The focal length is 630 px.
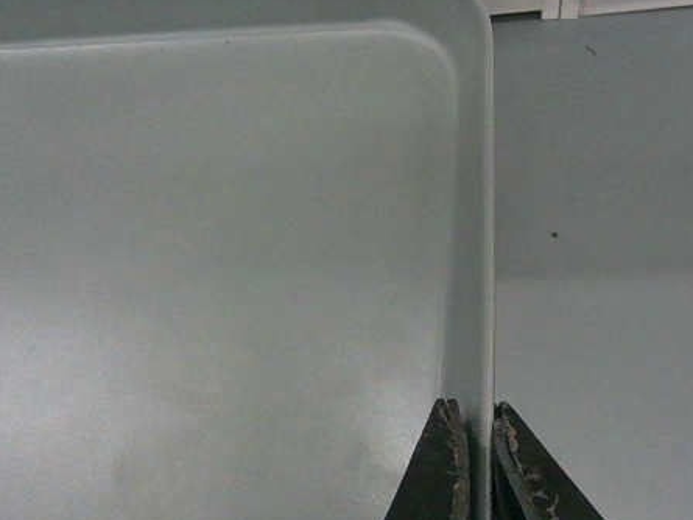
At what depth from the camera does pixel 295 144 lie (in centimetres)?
14.6

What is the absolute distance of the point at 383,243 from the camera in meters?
0.127

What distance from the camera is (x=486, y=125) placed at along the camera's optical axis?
0.115 meters

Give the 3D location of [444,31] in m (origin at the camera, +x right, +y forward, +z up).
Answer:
(0.023, 0.146, 0.054)

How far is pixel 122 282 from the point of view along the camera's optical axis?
5.19 inches

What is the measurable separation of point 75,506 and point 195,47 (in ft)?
0.370

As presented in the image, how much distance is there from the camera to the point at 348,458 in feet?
0.343

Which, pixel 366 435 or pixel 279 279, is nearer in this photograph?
pixel 366 435

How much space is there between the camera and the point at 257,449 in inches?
4.28

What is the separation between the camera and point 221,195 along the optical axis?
0.141 metres

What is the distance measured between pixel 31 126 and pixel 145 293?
0.211ft

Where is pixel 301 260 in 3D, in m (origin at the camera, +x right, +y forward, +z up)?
(-0.009, 0.128, 0.000)

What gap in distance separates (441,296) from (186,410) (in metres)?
0.051

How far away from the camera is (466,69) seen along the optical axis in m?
0.139

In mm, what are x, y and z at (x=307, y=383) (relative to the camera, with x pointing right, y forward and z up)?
(-7, 113, -22)

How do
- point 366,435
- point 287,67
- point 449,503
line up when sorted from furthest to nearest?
point 287,67
point 366,435
point 449,503

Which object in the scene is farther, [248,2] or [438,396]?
[248,2]

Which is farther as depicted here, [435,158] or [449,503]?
[435,158]

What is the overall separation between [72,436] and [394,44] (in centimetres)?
11.1

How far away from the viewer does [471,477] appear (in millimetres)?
88

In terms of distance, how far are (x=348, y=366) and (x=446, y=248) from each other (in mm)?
30

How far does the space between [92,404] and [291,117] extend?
0.249ft

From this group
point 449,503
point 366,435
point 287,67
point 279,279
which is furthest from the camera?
point 287,67
